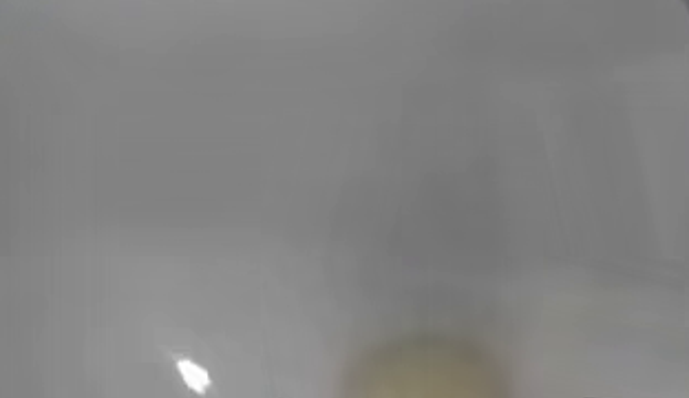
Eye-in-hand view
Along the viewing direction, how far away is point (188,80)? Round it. 0.30 meters.
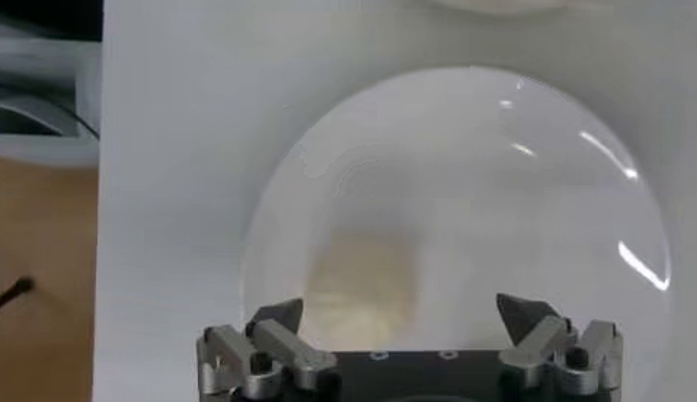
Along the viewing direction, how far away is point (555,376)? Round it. 0.15 meters.
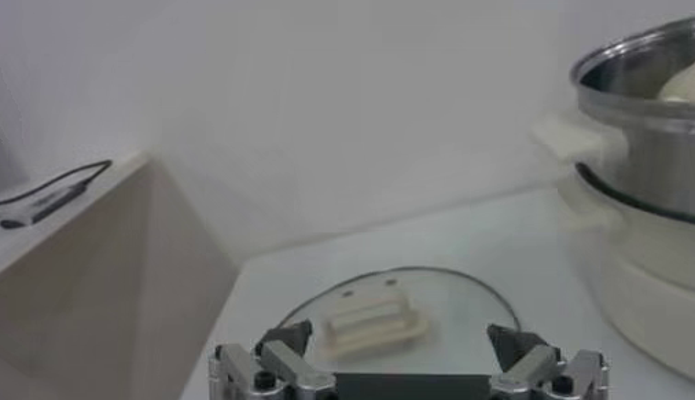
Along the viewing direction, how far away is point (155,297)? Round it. 0.79 meters.
